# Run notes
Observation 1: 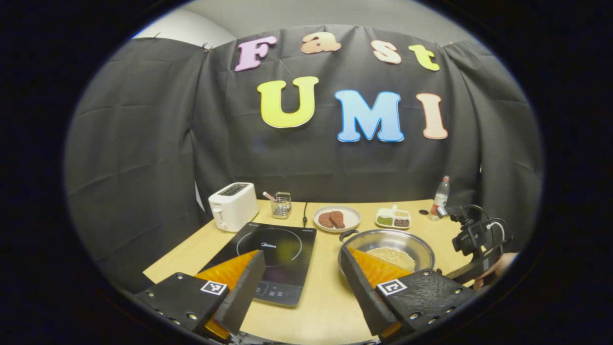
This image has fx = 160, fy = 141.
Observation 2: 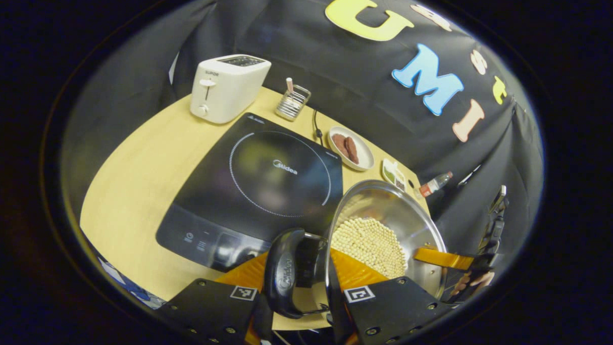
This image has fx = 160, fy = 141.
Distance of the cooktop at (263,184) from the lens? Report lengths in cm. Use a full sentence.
The distance from the camera to the cooktop at (263,184) is 25.8 centimetres.
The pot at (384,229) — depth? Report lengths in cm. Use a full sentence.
In this image, the depth of the pot at (384,229) is roughly 23.7 centimetres.
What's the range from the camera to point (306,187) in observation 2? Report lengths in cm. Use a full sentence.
The camera is separated from point (306,187) in observation 2 by 30.1 centimetres.
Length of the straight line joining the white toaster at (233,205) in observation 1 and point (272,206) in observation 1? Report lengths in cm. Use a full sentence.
The vector from the white toaster at (233,205) in observation 1 to point (272,206) in observation 1 has a length of 20.2 centimetres.
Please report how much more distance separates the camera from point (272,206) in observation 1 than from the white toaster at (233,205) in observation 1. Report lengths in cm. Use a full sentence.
Relative to the camera, point (272,206) in observation 1 is deeper than the white toaster at (233,205) in observation 1 by 15.4 centimetres.
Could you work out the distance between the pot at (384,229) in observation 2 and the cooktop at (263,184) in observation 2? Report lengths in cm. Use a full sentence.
A straight line from the pot at (384,229) in observation 2 to the cooktop at (263,184) in observation 2 would be 22.3 centimetres long.
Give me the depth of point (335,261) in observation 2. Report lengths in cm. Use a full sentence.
In camera coordinates, point (335,261) in observation 2 has a depth of 10.3 centimetres.
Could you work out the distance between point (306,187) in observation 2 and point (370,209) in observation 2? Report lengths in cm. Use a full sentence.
Point (306,187) in observation 2 and point (370,209) in observation 2 are 12.5 centimetres apart.
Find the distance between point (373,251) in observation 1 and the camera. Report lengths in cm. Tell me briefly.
Point (373,251) in observation 1 sits 41.0 centimetres from the camera.
